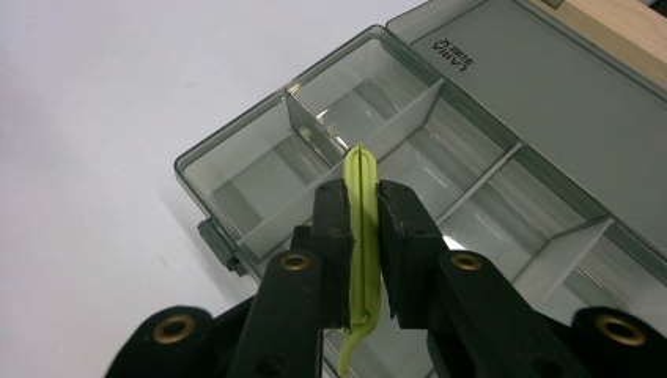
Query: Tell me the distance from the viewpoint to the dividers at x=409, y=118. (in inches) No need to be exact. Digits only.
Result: 7
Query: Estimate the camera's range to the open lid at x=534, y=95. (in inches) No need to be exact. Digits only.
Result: 8
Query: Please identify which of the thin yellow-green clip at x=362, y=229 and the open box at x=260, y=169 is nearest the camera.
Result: thin yellow-green clip
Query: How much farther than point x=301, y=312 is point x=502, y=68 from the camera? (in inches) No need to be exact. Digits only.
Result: 6
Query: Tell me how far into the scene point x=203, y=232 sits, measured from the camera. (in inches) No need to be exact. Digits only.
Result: 6
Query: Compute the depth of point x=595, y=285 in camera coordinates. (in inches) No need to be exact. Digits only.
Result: 7
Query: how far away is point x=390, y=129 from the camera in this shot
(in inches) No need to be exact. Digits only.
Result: 7
